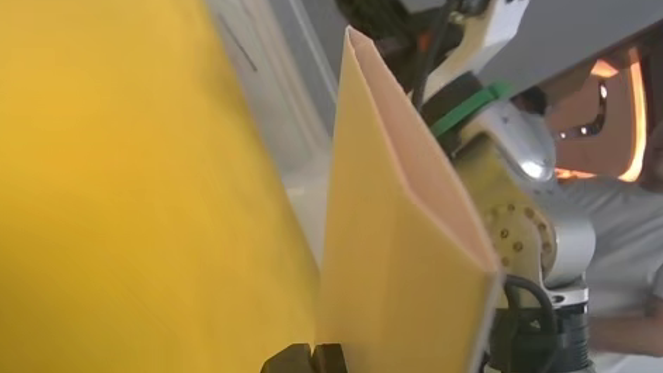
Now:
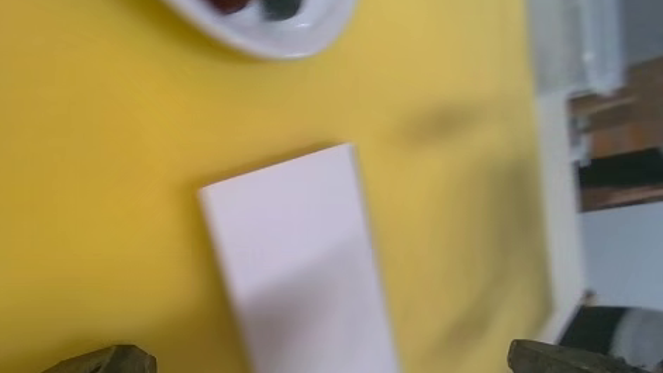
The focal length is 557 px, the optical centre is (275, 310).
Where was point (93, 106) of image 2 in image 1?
out of view
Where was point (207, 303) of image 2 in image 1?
out of view
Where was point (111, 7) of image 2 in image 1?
out of view
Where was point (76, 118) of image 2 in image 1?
out of view
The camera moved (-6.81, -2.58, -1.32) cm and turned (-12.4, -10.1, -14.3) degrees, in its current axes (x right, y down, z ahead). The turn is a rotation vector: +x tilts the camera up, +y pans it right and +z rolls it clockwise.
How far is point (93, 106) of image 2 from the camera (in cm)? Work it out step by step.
Match in image 1: out of view, so can't triangulate
Depth ≈ 9.1 cm
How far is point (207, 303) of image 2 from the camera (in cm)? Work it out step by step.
Match in image 1: out of view, so can't triangulate
Depth ≈ 10.9 cm
